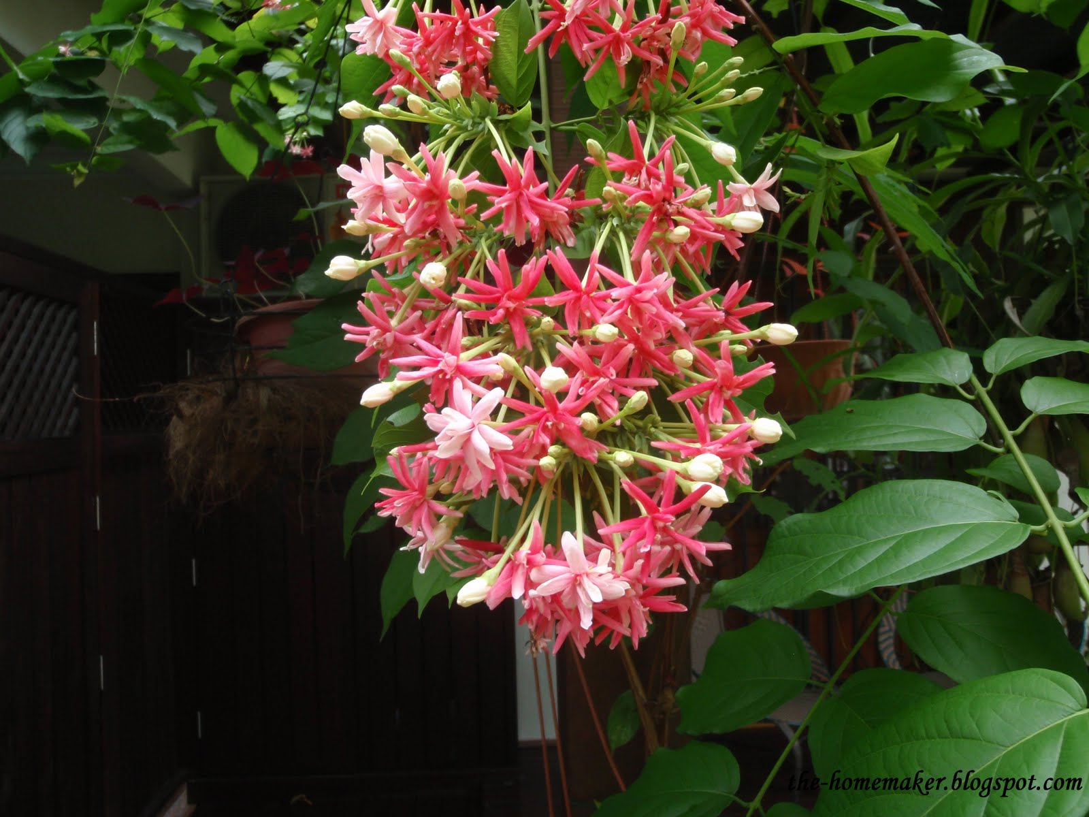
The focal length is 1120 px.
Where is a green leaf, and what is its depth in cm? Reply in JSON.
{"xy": [876, 545], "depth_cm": 40.9}
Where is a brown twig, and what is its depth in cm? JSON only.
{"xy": [595, 716], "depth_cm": 58.2}
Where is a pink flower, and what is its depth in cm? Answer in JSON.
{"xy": [578, 580], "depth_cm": 35.9}
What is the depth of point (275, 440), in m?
0.861
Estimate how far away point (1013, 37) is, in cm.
83.2
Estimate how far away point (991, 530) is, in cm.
41.0
